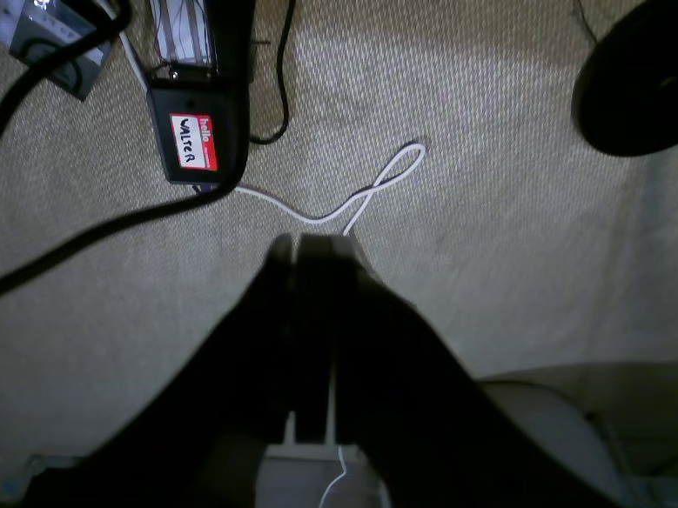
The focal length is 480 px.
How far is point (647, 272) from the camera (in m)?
0.931
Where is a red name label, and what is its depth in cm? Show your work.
Location: (196, 141)
Edge pixels: (190, 114), (198, 169)
Span in pixels = sqrt((198 - 190)^2 + (169 - 114)^2) = 56 px
Physical span ≈ 6.9 cm
Distance from the camera = focal length * physical span / span in pixels = 480 * 6.9 / 56 = 59.1 cm
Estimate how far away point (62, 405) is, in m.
1.298
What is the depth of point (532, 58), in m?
0.611
